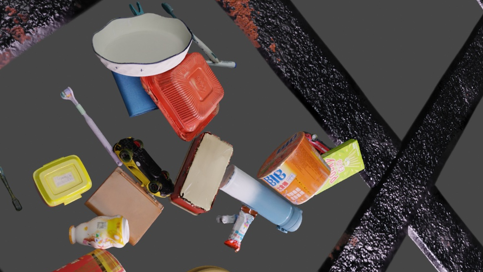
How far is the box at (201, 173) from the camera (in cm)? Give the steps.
Opposite edges: (216, 135), (186, 211)
True span ≈ 17.8 cm
Apparent span = √((216 − 186)² + (211 − 135)²) = 82 px
Focal length ≈ 440 px
Distance from the camera = focal length × true span / apparent span = 440 × 17.8 / 82 = 95.5 cm
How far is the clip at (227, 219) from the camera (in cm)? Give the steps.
Opposite edges: (216, 219), (236, 219)
True span ≈ 4.7 cm
Apparent span = 236 − 216 = 20 px
Distance from the camera = focal length × true span / apparent span = 440 × 4.7 / 20 = 103.4 cm
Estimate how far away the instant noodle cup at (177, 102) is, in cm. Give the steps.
Opposite edges: (141, 76), (188, 141)
True span ≈ 17.4 cm
Apparent span = √((188 − 141)² + (141 − 76)²) = 80 px
Distance from the camera = focal length × true span / apparent span = 440 × 17.4 / 80 = 95.7 cm
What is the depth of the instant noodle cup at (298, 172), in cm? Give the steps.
Opposite edges: (258, 178), (304, 132)
True span ≈ 15.2 cm
Apparent span = √((304 − 258)² + (178 − 132)²) = 65 px
Distance from the camera = focal length × true span / apparent span = 440 × 15.2 / 65 = 102.9 cm
